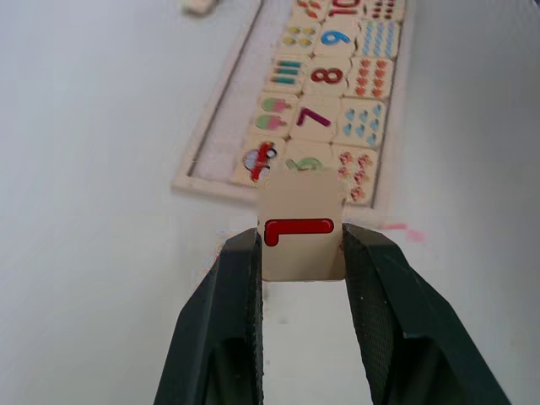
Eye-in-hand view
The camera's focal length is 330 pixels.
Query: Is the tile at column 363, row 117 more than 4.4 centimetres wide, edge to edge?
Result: No.
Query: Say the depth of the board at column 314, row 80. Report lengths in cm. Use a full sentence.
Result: The depth of the board at column 314, row 80 is 22.0 centimetres.
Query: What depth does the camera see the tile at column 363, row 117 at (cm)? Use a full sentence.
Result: Looking through the camera, the tile at column 363, row 117 is about 20.2 centimetres away.
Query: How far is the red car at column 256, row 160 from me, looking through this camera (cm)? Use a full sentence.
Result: The red car at column 256, row 160 is at a depth of 19.9 centimetres.
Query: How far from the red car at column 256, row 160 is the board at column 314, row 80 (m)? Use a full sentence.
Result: The red car at column 256, row 160 lies at a distance from the board at column 314, row 80 of about 0.071 metres.
